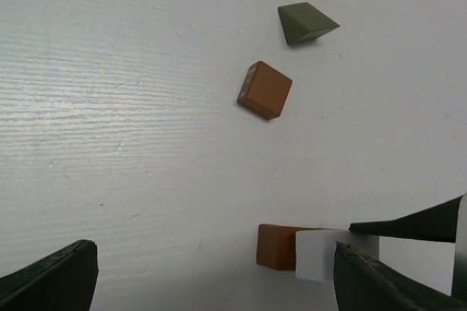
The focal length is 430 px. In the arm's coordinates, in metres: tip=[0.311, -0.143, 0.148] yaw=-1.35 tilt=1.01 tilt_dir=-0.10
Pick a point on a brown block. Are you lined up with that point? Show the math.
Brown block: pixel (276, 238)
Spot straight below the gripper: (124, 239)
Offset right in the picture ≈ 0.095 m
Offset up in the picture ≈ 0.000 m
Picture right, in the arm's axes = (cos(yaw), sin(yaw)) = (cos(-1.35), sin(-1.35)) = (0.219, -0.976)
Picture up, in the arm's axes = (-sin(yaw), cos(yaw)) = (0.976, 0.219)
Move = offset right × picture right + offset up × picture up = 0.095 × (0.219, -0.976) + 0.000 × (0.976, 0.219) = (0.021, -0.093) m
Target = tip + move = (0.311, -0.143) + (0.021, -0.093) = (0.332, -0.236) m
Length of the move = √(0.021² + (-0.093)²) = 0.095 m
Lined up (within 0.02 m)? 0.095 ≥ 0.02, so no
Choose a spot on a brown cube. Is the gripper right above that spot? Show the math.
Brown cube: pixel (264, 91)
Spot straight below the gripper: (124, 239)
Offset right in the picture ≈ 0.089 m
Offset up in the picture ≈ 0.102 m
Picture right, in the arm's axes = (cos(yaw), sin(yaw)) = (cos(-1.35), sin(-1.35)) = (0.219, -0.976)
Picture up, in the arm's axes = (-sin(yaw), cos(yaw)) = (0.976, 0.219)
Move = offset right × picture right + offset up × picture up = 0.089 × (0.219, -0.976) + 0.102 × (0.976, 0.219) = (0.119, -0.065) m
Target = tip + move = (0.311, -0.143) + (0.119, -0.065) = (0.430, -0.208) m
Length of the move = √(0.119² + (-0.065)²) = 0.136 m
Lined up (within 0.02 m)? 0.136 ≥ 0.02, so no
